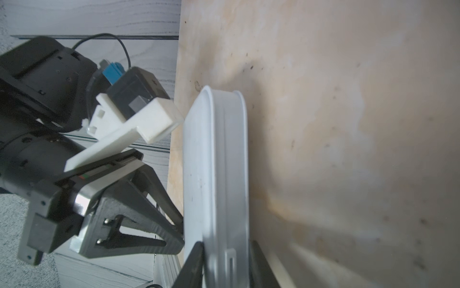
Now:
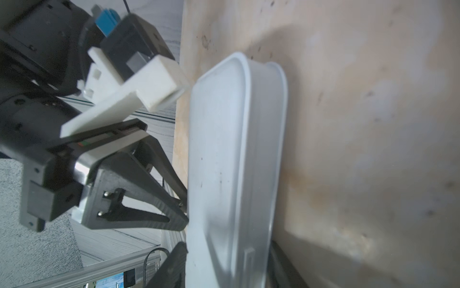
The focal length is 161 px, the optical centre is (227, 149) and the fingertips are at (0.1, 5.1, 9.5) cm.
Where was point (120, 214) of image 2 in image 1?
[117, 242]
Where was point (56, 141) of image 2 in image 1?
[61, 175]
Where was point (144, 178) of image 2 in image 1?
[142, 204]
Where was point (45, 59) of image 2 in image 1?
[52, 101]
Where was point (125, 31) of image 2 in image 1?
[128, 80]
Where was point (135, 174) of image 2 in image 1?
[135, 201]
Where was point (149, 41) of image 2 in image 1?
[149, 87]
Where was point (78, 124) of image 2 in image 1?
[83, 158]
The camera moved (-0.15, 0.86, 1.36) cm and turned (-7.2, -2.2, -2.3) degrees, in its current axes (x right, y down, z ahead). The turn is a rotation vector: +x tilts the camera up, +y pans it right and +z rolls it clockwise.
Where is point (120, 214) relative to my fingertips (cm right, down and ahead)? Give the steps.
Match in image 1: (117, 242)
Lens distortion: small
Without the rotation = (117, 242) rotated by (7.2, 2.2, 2.3) degrees = (129, 211)
Disparity in x = 129 - 120 = 9 px, too small to triangulate
Depth by eye ~ 13.4 cm
Right of the camera ~ -8.9 cm
Down from the camera ~ 5.0 cm
From the fingertips = (right, down, depth) - fingertips = (-8.9, 5.0, 13.4) - (0.1, 5.1, 9.5) = (-9.0, -0.1, 3.9) cm
Between the fingers? no
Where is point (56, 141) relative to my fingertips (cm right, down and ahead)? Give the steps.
Match in image 1: (61, 175)
Lens distortion: small
Without the rotation = (61, 175) rotated by (7.2, 2.2, 2.3) degrees = (74, 148)
Disparity in x = 74 - 56 = 18 px
Pixels from centre = 74 - 227 = -153 px
Depth = (focal length * move right - pixels from centre * move ahead) / disparity = (161 * (-0.15) - (-153) * 1.36) / 18 = (-24.15 - (-208.08)) / 18 = 183.93 / 18 = 10.2 cm
Right of the camera = (x - centre x) * depth / focal length = (56 - 227) * 10.2 / 161 = -10.8 cm
Down from the camera = (y - centre y) * depth / focal length = (141 - 149) * 10.2 / 161 = -0.5 cm
From the fingertips = (right, down, depth) - fingertips = (-10.8, -0.5, 10.2) - (0.1, 5.1, 9.5) = (-10.9, -5.6, 0.7) cm
Between the fingers? no
